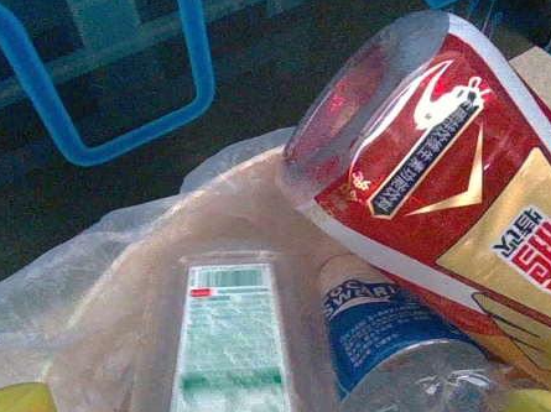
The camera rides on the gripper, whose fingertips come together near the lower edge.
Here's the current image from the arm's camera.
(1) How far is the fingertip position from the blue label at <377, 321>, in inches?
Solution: around 3.6 inches
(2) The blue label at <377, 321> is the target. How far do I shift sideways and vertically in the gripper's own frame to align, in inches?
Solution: right by 1.4 inches, down by 1.4 inches
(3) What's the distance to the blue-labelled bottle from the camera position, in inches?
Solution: around 6.6 inches
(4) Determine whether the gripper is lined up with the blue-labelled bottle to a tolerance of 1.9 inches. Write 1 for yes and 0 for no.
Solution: 0
